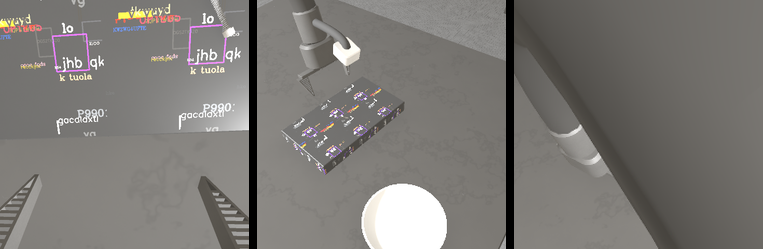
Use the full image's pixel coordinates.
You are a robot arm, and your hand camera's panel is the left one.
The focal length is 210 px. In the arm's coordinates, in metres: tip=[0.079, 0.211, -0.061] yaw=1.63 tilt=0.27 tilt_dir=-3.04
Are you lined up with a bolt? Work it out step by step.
Bolt: at (223, 20)
Spot straight below the gripper: (119, 157)
Offset right in the picture ≈ 0.045 m
Offset up in the picture ≈ 0.080 m
Picture right, in the arm's axes = (cos(yaw), sin(yaw)) = (cos(1.63), sin(1.63)) = (-0.059, 0.998)
Picture up, in the arm's axes = (-sin(yaw), cos(yaw)) = (-0.998, -0.059)
Move = offset right * picture right + offset up * picture up = 0.045 * (-0.059, 0.998) + 0.080 * (-0.998, -0.059) = (-0.082, 0.040) m
Goal = tip + move = (0.079, 0.211) + (-0.082, 0.040) = (-0.003, 0.251) m
Distance to move = sqrt((-0.082)^2 + 0.040^2) = 0.091 m
Lined up (within 0.02 m)? 0.091 >= 0.02, so no
